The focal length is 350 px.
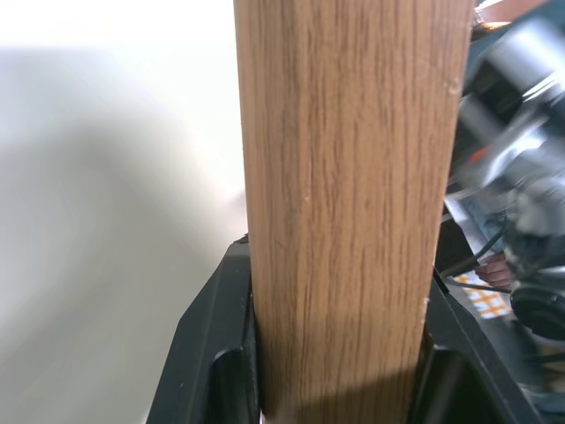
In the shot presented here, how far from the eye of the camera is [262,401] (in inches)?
2.62

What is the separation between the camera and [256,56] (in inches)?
2.03

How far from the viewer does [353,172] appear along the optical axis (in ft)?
0.169

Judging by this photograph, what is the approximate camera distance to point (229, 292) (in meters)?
0.066

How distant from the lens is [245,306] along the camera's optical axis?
6.3 cm

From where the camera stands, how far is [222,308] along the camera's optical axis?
0.063m

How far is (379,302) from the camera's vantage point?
0.184 ft

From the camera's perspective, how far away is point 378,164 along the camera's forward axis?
2.03 inches

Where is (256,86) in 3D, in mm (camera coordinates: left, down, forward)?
(4, -19, 52)

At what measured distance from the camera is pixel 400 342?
58 millimetres

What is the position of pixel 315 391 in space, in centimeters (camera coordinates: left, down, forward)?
(-0.6, 3.1, 6.0)

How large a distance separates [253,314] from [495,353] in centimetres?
4.2

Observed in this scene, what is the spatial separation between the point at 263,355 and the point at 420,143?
0.045 m

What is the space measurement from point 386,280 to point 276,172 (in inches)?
0.96

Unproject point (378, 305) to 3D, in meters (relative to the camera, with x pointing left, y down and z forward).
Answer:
(-0.015, 0.015, 0.056)

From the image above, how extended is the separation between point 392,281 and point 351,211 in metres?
0.013

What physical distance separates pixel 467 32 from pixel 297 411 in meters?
0.067

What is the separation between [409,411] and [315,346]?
23 mm
